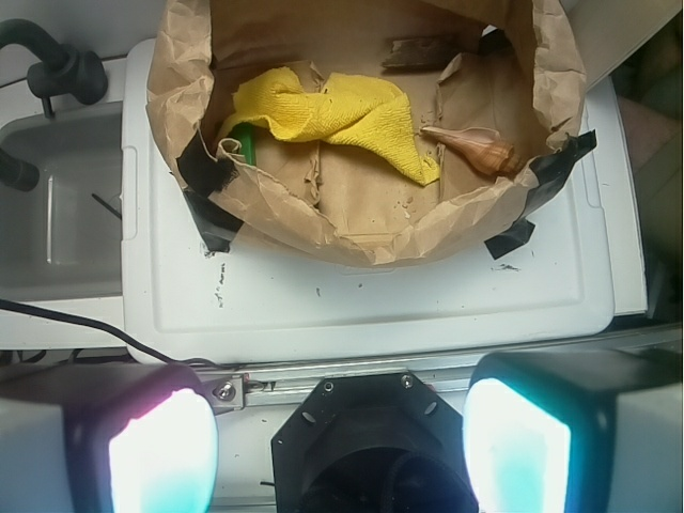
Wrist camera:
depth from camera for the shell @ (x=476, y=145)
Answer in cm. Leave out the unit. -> 28
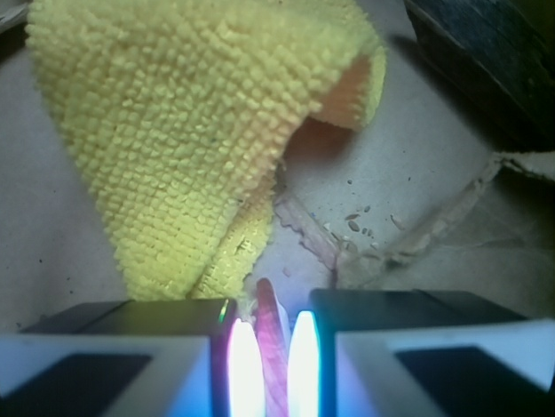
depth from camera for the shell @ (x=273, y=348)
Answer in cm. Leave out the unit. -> 6
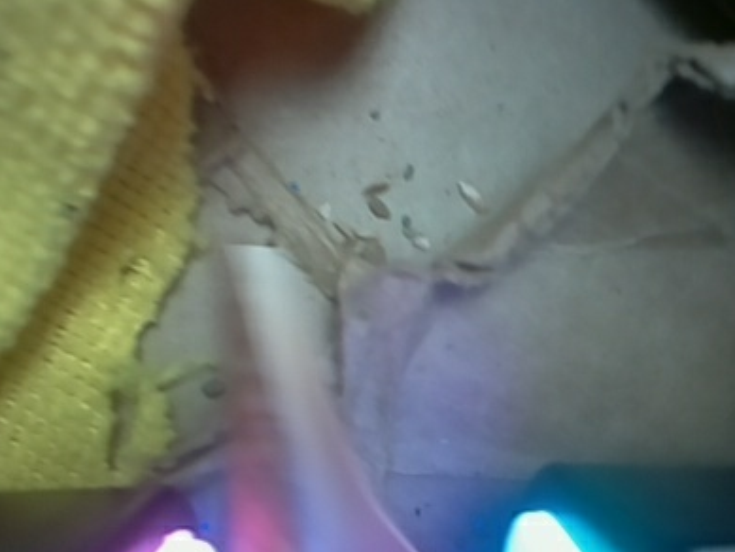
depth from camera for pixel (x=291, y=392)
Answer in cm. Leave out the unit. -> 7
